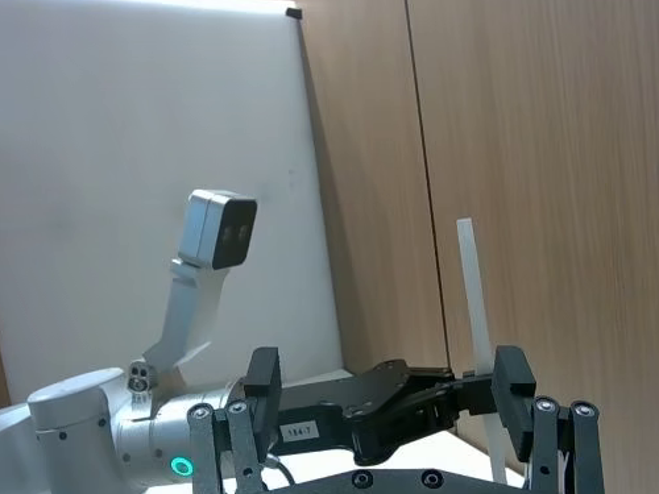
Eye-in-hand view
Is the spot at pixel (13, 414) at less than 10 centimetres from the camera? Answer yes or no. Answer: No
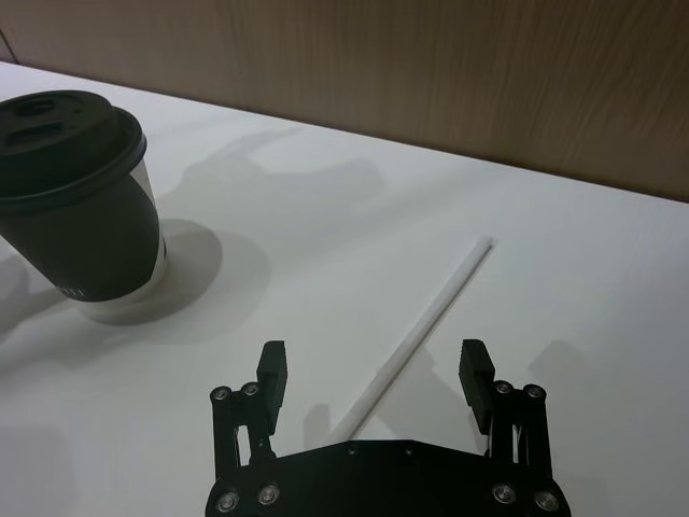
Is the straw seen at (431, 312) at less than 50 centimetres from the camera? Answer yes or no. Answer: Yes
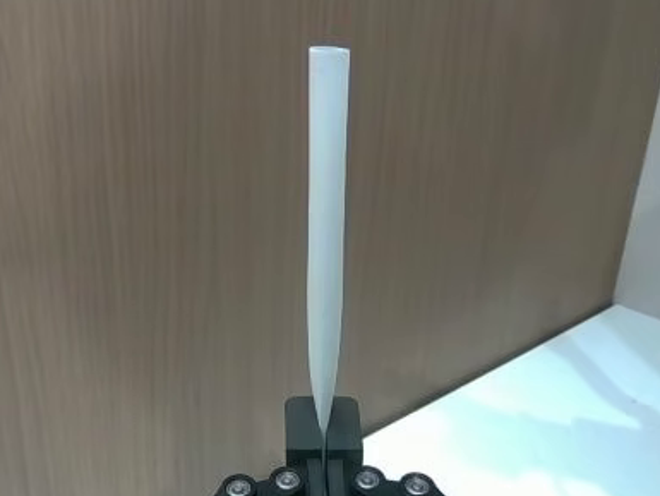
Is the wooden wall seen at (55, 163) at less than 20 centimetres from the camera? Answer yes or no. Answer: No
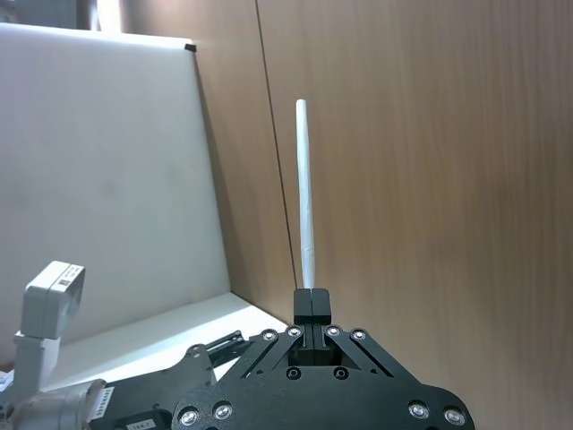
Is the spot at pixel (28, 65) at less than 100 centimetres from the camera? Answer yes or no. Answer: Yes
